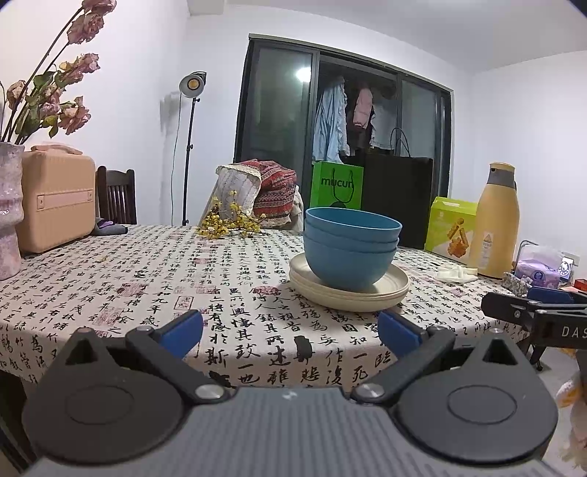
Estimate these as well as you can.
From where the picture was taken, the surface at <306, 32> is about 84.6 in away.
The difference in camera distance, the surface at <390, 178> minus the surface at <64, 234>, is 17.1 in.
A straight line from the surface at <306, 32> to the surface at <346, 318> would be 112.5 in long.
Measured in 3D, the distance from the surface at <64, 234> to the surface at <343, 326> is 27.8 in.
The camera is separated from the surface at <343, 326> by 13.3 in.
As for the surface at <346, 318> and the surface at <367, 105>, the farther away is the surface at <367, 105>.
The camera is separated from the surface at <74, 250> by 20.9 in.
